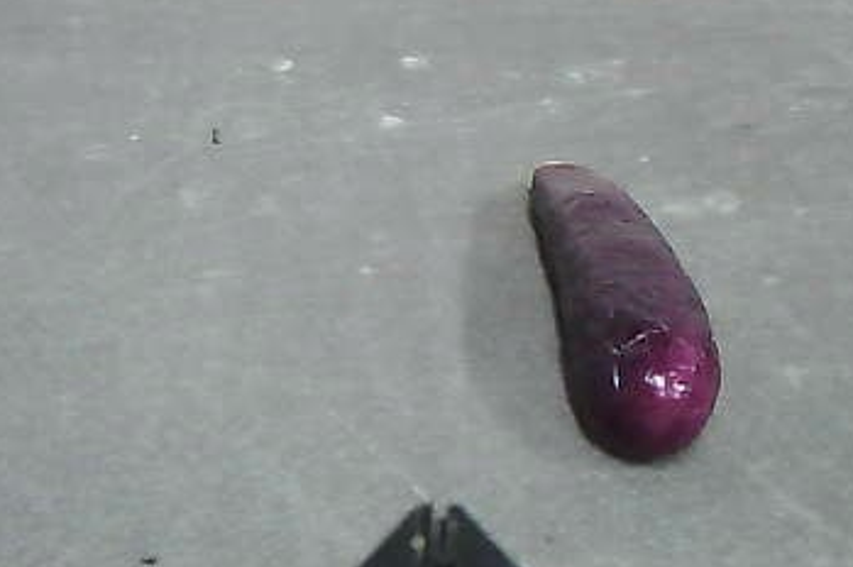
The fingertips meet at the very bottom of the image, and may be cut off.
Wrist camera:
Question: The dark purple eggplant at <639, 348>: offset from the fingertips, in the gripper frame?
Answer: 5.5 cm right / 4.0 cm down / 16.2 cm forward

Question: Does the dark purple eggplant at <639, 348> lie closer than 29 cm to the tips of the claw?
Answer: yes

